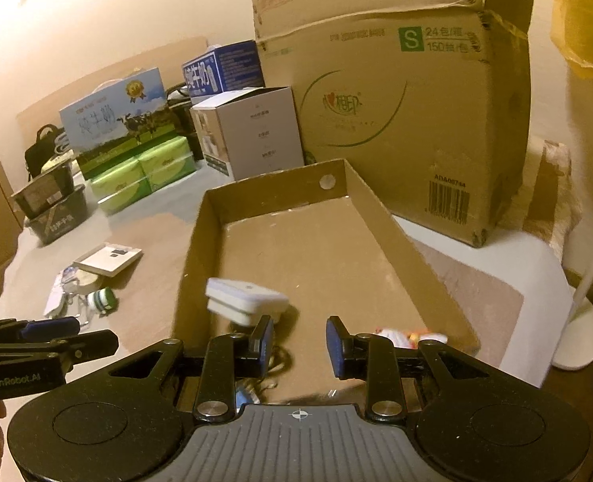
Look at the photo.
Of pixel (313, 398) and pixel (312, 20), the one with the larger depth is pixel (312, 20).
Measured from the camera, pixel (514, 149) is 31.3 cm away.
Seen from the camera, of pixel (332, 287) and pixel (312, 398) the further one is pixel (332, 287).
Weighing pixel (185, 74) against pixel (456, 83) for camera distance, the nearer is pixel (456, 83).
Going straight from pixel (312, 398) to pixel (313, 398) covers 0.1 cm.
Going straight from pixel (312, 20) to pixel (456, 83) covers 22.0 cm.
